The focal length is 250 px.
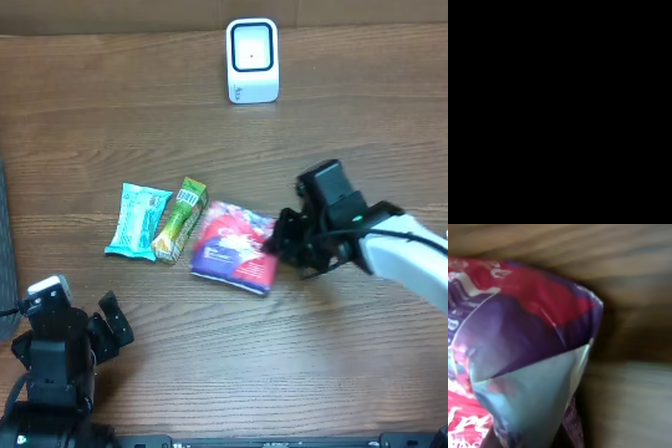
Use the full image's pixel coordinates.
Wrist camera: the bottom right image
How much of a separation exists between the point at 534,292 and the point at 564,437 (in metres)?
0.049

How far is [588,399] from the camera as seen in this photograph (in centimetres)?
12.3

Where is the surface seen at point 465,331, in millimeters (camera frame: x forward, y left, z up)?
(77, 31, 1)

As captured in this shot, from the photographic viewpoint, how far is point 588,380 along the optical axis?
0.118 metres

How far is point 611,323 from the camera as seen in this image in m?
0.102

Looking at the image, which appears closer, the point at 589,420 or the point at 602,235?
the point at 602,235

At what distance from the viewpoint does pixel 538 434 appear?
71 mm

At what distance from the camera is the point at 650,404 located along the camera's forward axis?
10.7cm

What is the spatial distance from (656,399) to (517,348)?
0.064 metres

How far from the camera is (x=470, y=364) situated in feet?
0.232

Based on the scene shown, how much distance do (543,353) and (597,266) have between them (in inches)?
1.63

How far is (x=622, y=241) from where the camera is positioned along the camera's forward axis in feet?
0.289

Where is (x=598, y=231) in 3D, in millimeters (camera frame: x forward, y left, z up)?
(90, -13, 37)

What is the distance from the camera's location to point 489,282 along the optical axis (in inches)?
3.69

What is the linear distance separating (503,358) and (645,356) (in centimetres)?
5.7

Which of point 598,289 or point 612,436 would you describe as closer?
point 598,289

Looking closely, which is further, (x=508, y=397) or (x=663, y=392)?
(x=663, y=392)

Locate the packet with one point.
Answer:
(462,342)
